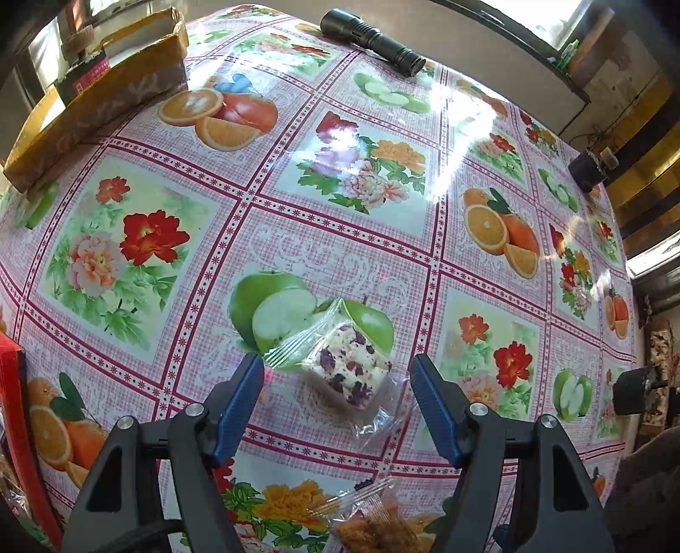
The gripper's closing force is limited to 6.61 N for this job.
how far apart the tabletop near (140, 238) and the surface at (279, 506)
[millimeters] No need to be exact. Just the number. 163
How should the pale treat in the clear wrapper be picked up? Grip it gently by its sides so it doesn't get crushed.
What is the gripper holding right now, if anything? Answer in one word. Nothing
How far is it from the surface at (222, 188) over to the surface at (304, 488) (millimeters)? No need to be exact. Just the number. 174
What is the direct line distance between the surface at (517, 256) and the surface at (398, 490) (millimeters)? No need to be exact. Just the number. 188
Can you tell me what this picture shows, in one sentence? A two-fingered gripper is poised over a table covered with a fruit-and-flower patterned cloth, with wrapped snacks, a black flashlight and a yellowish open box on it.
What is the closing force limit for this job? 6.61 N
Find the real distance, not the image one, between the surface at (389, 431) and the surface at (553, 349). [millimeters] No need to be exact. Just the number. 155
